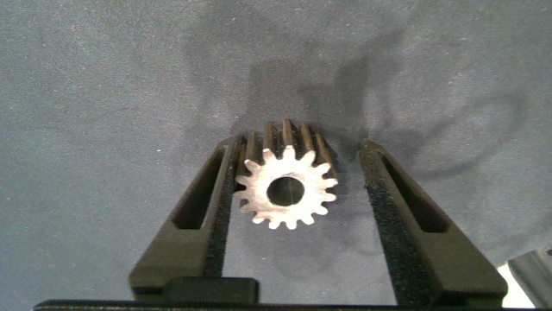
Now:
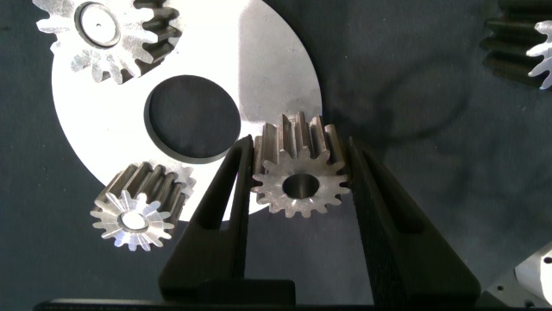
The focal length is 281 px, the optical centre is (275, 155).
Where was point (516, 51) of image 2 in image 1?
out of view
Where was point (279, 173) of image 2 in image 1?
moved
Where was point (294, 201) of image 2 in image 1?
moved
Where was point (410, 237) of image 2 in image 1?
on the gripper
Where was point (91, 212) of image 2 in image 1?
out of view
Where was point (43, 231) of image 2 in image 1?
out of view
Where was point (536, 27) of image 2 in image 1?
out of view
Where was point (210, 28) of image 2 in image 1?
out of view
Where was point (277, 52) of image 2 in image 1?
out of view
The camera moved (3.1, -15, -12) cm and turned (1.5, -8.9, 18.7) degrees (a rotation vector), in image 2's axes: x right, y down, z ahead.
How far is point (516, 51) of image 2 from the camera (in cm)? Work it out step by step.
Match in image 1: out of view, so can't triangulate
Depth by eye ≈ 12.6 cm
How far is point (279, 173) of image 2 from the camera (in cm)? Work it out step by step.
Match in image 1: it moved, so can't triangulate
Depth by eye ≈ 11.0 cm
